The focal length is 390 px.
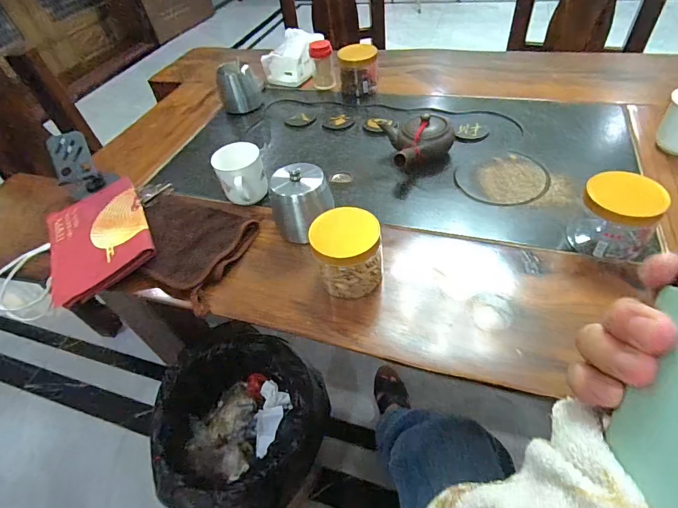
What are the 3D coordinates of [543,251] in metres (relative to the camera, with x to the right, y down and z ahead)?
(0.257, -0.003, 0.479)

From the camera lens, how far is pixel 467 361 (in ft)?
1.364

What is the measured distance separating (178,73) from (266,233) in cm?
69.3

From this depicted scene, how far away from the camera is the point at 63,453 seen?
1037 mm

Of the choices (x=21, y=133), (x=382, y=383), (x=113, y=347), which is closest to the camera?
(x=382, y=383)

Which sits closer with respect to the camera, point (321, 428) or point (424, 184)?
point (424, 184)

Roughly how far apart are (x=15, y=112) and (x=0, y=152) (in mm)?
119

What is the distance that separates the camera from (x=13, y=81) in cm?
104.8

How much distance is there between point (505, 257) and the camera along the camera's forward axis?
48.4 cm

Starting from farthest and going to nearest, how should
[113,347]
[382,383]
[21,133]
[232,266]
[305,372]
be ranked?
[113,347] → [21,133] → [382,383] → [305,372] → [232,266]

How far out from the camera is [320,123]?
2.576 feet

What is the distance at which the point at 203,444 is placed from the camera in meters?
0.833

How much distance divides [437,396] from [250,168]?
729 mm

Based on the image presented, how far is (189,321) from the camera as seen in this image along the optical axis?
0.809m

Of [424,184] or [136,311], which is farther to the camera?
[136,311]

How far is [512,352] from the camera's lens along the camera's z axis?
409mm

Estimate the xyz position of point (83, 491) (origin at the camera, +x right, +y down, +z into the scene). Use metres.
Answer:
(-0.648, 0.606, 1.000)

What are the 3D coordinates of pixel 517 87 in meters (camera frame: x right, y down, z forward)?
(0.362, -0.338, 0.772)

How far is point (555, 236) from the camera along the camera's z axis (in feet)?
1.688

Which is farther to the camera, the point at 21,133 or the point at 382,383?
the point at 21,133

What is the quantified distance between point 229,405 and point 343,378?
340 millimetres

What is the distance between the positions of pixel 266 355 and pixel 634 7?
1.501 metres

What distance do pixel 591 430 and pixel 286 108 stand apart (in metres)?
0.802
